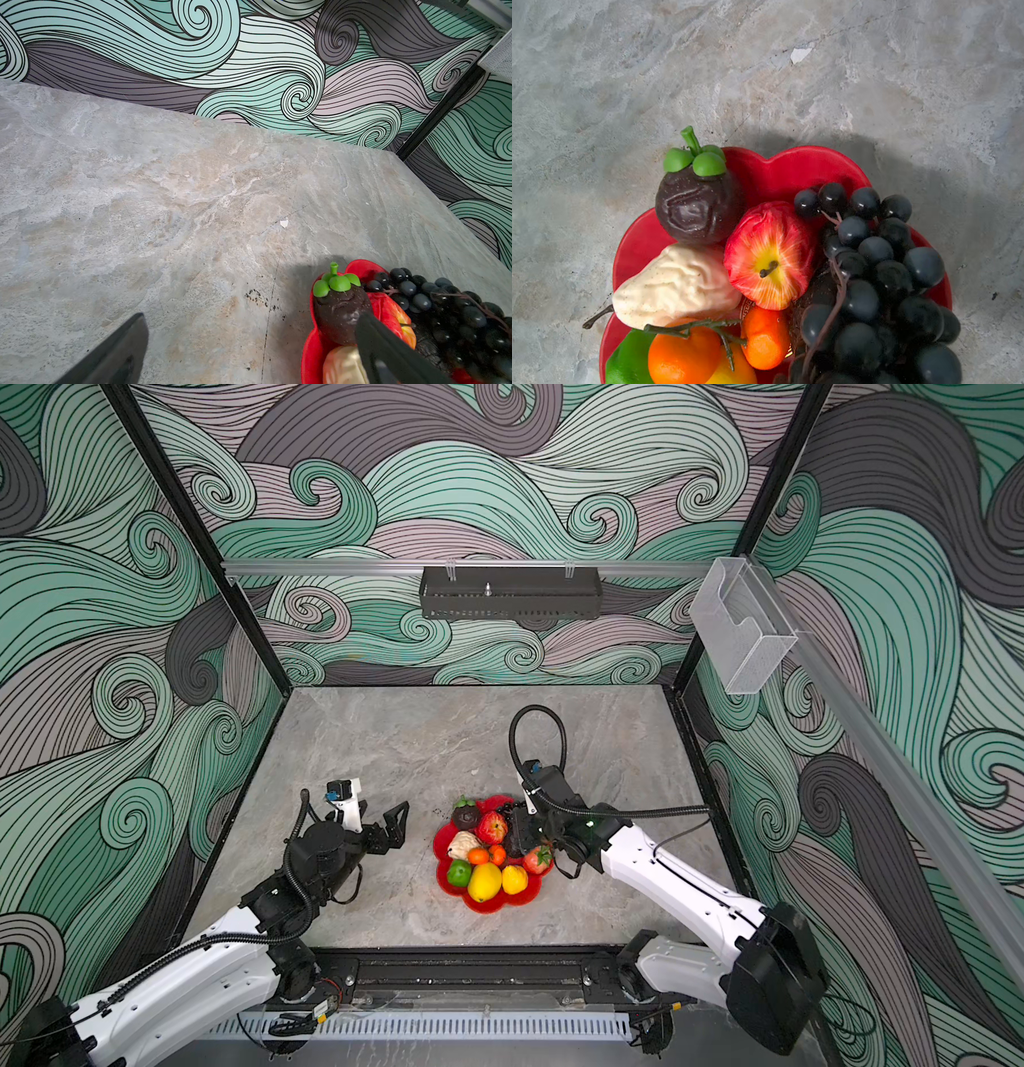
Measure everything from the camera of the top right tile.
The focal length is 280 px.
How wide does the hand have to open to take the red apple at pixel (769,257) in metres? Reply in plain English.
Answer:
The estimated width of the red apple at pixel (769,257) is 0.058 m.
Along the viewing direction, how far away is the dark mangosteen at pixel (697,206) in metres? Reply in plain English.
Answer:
Along the camera's viewing axis, the dark mangosteen at pixel (697,206) is 0.178 m out.
